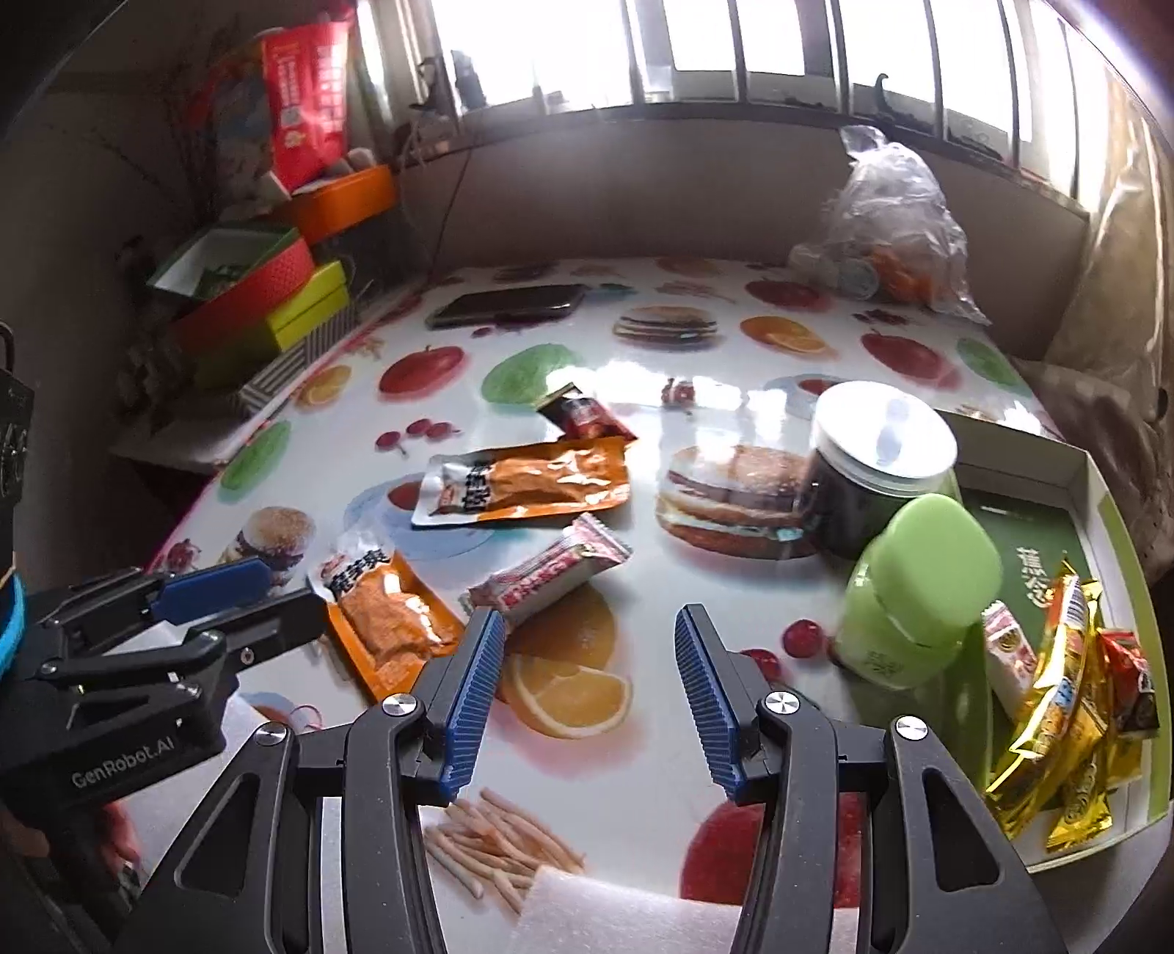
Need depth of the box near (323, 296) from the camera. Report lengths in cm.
46.9 centimeters
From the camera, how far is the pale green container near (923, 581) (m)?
0.109 meters
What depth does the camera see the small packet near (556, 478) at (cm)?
24.3 centimeters
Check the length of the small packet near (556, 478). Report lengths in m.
0.120 meters
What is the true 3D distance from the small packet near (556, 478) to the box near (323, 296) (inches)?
18.3 inches
